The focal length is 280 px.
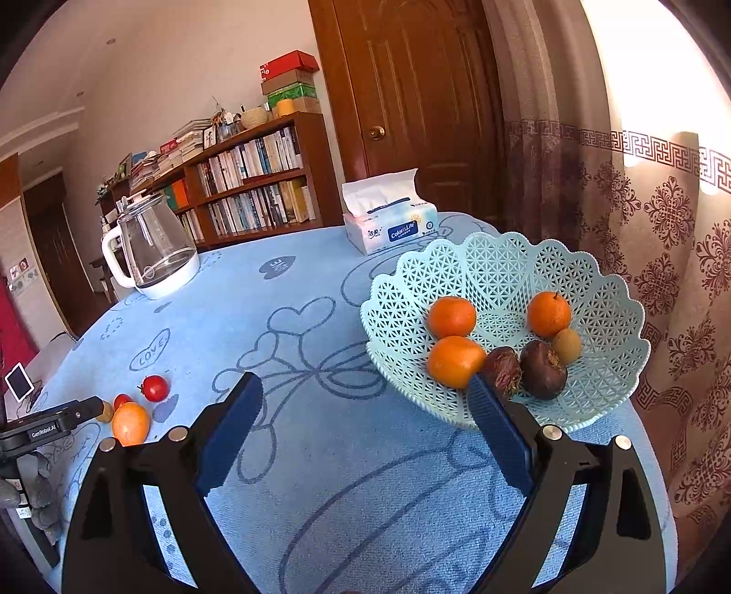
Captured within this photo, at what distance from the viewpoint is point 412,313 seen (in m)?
0.239

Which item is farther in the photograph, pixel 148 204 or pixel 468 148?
pixel 468 148

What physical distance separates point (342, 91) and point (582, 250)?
122.6 centimetres

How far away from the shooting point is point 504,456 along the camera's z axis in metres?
0.071

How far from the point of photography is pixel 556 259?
223 millimetres

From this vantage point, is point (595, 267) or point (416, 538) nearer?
point (416, 538)

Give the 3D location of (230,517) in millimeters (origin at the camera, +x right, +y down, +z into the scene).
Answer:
(-85, 140, 124)

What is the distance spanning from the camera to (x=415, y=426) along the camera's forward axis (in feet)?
0.559

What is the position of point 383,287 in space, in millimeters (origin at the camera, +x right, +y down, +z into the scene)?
(17, -10, 230)

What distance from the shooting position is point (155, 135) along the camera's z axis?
1405mm

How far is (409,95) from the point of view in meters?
1.020

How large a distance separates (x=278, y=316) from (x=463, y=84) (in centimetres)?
126.7

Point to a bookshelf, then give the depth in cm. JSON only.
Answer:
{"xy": [255, 178], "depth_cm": 128.1}

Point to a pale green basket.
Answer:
[608, 293]

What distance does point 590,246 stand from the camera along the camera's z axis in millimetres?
654

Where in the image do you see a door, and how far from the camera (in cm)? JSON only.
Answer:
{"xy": [411, 92], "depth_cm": 100.6}

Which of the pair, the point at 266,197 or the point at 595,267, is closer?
the point at 595,267

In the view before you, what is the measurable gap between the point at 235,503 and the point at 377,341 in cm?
14.9

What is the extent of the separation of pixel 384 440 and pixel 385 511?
0.163 feet

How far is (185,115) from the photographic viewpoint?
1.263 m
